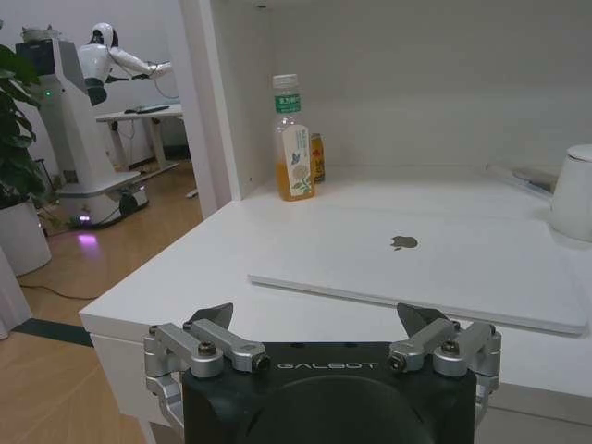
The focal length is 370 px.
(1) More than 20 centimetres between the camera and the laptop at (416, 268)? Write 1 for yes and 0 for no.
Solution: 1
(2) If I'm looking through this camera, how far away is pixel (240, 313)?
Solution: Approximately 34.8 centimetres.
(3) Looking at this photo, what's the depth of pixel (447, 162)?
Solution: Approximately 74.8 centimetres.
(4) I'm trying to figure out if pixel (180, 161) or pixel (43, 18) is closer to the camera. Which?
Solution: Pixel (43, 18).
